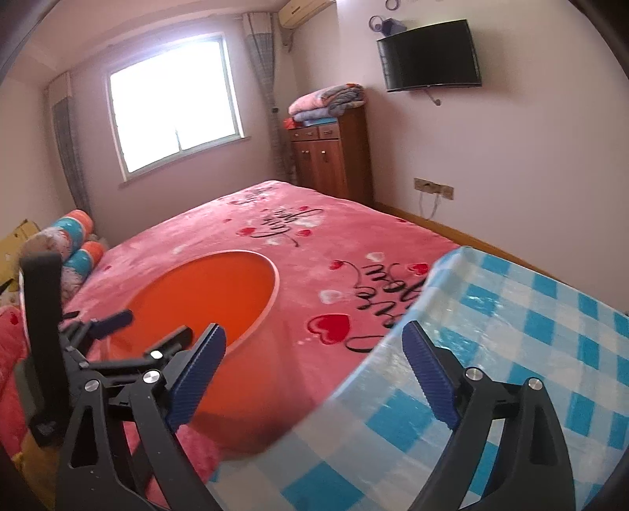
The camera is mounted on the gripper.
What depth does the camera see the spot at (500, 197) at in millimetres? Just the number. 1103
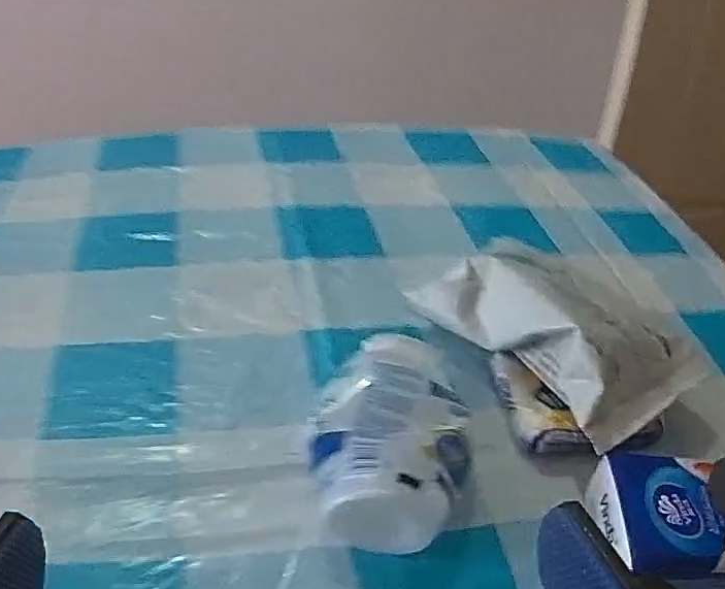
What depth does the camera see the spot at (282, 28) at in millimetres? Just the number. 1353
